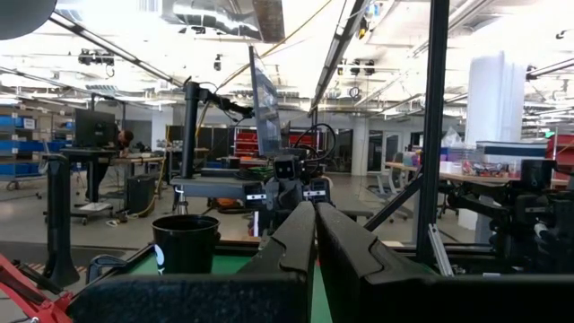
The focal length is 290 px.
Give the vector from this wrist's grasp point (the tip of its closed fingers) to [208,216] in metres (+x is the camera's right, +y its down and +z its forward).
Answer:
(-0.201, 0.105, 0.576)

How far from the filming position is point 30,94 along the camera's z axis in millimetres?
5484

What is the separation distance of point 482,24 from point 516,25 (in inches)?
14.87

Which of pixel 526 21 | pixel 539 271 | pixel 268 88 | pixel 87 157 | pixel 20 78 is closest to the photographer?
pixel 539 271

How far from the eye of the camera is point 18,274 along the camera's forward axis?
0.340 m

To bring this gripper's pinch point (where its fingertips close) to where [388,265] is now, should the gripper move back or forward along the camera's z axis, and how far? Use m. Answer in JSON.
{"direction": "back", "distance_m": 0.048}

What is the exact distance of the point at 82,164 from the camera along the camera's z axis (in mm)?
4487

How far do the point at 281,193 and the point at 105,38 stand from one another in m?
5.015

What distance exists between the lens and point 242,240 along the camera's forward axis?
0.842 meters

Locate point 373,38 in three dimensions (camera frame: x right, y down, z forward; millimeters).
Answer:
(1202, -1805, 4140)

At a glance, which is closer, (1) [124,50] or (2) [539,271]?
(2) [539,271]

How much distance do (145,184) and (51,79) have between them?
291.7 centimetres

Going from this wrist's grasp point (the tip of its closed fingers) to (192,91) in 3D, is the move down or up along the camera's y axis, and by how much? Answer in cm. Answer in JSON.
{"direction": "up", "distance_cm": 31.4}

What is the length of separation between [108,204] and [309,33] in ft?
12.781

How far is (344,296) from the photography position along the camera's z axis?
7.2 centimetres

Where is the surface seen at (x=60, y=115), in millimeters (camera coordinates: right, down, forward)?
(-4230, -903, 5305)

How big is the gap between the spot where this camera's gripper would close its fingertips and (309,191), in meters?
0.507

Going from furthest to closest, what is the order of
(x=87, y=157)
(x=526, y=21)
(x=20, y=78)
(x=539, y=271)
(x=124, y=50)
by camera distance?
(x=20, y=78) > (x=124, y=50) > (x=87, y=157) > (x=526, y=21) > (x=539, y=271)

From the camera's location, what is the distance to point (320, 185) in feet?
2.000

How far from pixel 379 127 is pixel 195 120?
4.976m

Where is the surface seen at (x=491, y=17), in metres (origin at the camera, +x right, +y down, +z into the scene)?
(2.407, -1.752, 3.432)

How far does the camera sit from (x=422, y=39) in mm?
4164

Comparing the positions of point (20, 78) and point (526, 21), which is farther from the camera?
point (20, 78)

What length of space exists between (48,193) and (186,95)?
190.8 cm

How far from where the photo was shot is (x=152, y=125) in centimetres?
576.0

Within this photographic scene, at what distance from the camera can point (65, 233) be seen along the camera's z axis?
2333 mm

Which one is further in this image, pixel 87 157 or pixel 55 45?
pixel 55 45
